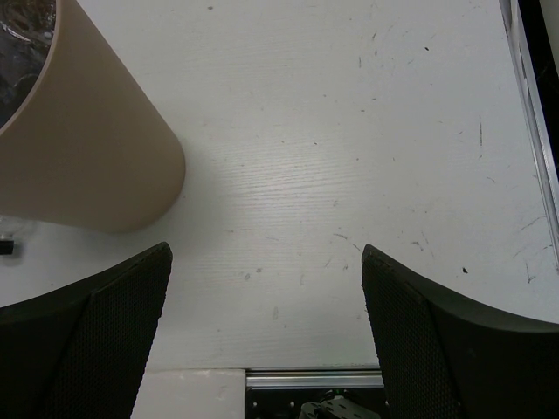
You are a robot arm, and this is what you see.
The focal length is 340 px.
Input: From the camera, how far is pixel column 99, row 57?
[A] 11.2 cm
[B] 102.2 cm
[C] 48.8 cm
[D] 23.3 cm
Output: [D]
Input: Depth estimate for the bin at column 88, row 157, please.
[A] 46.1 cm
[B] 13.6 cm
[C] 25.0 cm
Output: [C]
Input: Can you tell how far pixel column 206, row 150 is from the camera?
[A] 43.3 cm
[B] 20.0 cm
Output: [A]
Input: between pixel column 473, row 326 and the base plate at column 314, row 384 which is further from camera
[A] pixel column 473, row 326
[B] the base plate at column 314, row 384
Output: [B]
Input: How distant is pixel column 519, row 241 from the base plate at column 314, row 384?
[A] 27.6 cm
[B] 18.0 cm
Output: [A]
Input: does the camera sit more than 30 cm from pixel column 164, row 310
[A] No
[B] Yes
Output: [B]
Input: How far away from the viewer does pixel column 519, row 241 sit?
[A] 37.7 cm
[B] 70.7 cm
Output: [A]
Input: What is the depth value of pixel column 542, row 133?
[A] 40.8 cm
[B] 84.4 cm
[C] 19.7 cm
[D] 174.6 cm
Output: [A]
